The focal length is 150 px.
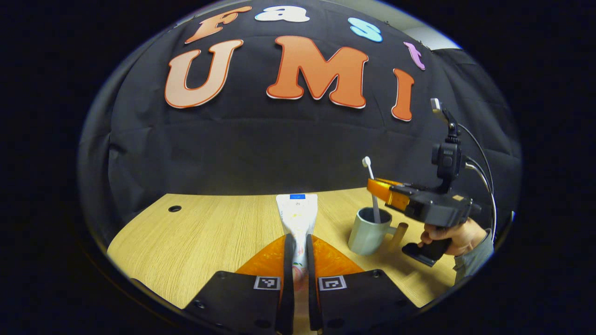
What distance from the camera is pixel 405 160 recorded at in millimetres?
615

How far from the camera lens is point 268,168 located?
51.8cm

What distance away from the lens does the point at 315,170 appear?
0.553 meters

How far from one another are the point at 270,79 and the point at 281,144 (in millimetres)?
258

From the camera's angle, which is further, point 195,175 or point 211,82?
point 195,175

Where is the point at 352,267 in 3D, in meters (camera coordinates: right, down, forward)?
(0.037, 0.076, 0.074)

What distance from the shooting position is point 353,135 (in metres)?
0.525

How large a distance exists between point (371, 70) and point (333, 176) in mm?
540

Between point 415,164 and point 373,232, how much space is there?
69.1 centimetres

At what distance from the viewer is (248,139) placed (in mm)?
463

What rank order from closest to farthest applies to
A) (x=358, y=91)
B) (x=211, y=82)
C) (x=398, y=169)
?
(x=211, y=82), (x=358, y=91), (x=398, y=169)

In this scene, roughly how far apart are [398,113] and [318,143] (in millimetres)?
429

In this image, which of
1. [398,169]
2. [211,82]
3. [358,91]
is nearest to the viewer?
[211,82]

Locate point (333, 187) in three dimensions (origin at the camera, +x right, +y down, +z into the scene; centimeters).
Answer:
(14.7, 8.4, 59.8)

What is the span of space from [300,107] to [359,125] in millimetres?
240

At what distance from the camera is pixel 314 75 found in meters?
0.398

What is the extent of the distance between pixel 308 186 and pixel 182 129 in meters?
0.544

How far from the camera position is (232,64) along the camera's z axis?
1.084ft

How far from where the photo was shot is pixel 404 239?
25.7 cm

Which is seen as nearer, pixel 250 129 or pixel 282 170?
pixel 250 129

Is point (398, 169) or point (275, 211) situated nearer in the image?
point (275, 211)

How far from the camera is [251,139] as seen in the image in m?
0.466

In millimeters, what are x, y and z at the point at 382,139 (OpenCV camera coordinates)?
(361, -145, 549)
